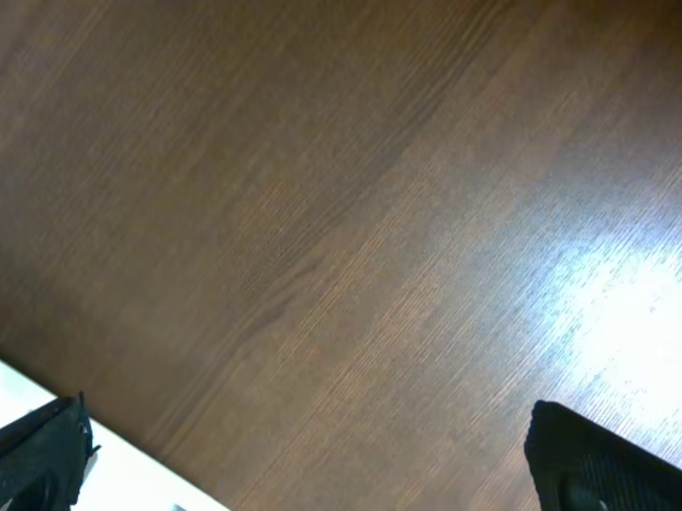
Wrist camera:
The camera is separated from the spot at pixel (x=147, y=87) by 37.3 centimeters.
Between the spot at pixel (x=175, y=101) and the spot at pixel (x=16, y=429), the one that comes first in depth is the spot at pixel (x=16, y=429).
The straight-line distance between the spot at pixel (x=77, y=138) and the spot at pixel (x=570, y=206) is 41.3 centimeters.
The real-world distance between the spot at pixel (x=175, y=101) and the spot at pixel (x=16, y=429) is approximately 35.2 centimeters.
The camera sees the spot at pixel (x=382, y=305) at a depth of 38.4 centimeters.
The distance between the camera and the spot at pixel (x=219, y=39) comes out to 37.5 centimeters.
The estimated distance from the spot at pixel (x=382, y=305) to the spot at pixel (x=219, y=39) is 26.0 centimeters.
